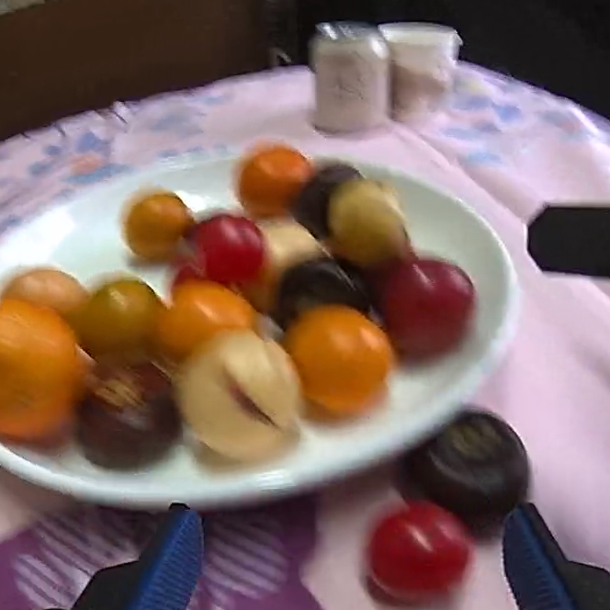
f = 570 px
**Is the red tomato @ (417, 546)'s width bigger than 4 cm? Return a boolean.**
false

